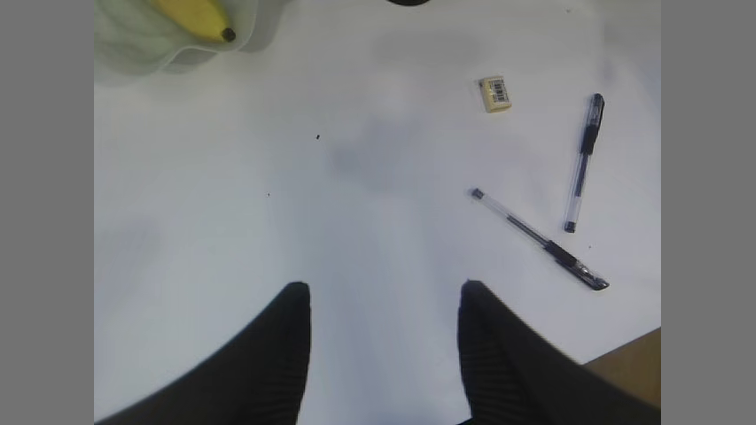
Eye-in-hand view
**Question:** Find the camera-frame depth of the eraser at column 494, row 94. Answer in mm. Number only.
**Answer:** 417

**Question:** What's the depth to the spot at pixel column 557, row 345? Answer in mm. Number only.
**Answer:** 385

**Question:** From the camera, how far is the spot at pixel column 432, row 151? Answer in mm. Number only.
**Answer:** 402

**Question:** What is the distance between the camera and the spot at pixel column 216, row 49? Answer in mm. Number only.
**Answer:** 336

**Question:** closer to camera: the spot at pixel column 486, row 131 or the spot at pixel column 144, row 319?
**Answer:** spot at pixel column 144, row 319

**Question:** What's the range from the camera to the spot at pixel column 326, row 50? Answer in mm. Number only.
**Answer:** 402

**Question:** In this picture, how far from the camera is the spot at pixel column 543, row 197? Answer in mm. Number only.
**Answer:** 416

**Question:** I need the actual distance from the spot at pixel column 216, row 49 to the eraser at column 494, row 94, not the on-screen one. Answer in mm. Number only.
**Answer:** 249

